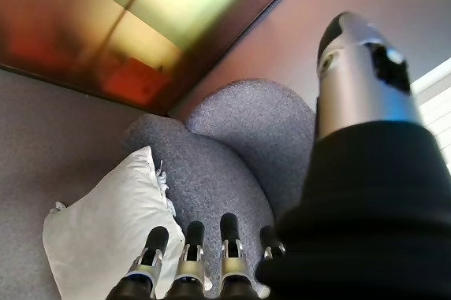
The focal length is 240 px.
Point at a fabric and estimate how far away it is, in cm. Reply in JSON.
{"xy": [93, 238], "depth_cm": 59.0}
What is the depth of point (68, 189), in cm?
85.7
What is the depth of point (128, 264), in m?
0.556
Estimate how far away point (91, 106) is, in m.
1.197
